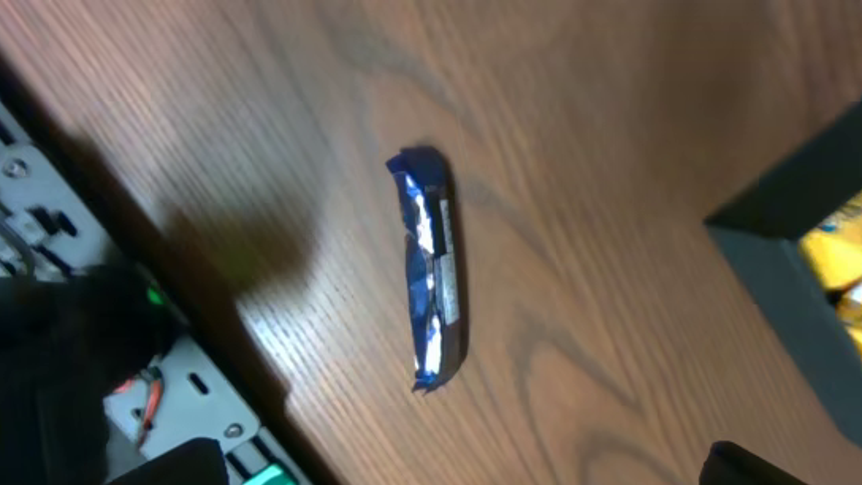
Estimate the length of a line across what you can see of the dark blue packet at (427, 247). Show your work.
Actual size ≈ 14.4 cm
Edges: (416, 147), (444, 382)
Size in the image = √((444 − 416)² + (382 − 147)²) = 237 px
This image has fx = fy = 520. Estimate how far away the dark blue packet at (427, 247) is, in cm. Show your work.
Distance = focal length × actual size ÷ size in the image = 520 × 14.4 ÷ 237 = 31.6 cm
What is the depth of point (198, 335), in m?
0.307
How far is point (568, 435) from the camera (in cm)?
35.7
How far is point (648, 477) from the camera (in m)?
0.370
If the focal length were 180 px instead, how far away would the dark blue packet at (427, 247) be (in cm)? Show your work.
Distance = focal length × actual size ÷ size in the image = 180 × 14.4 ÷ 237 = 10.9 cm
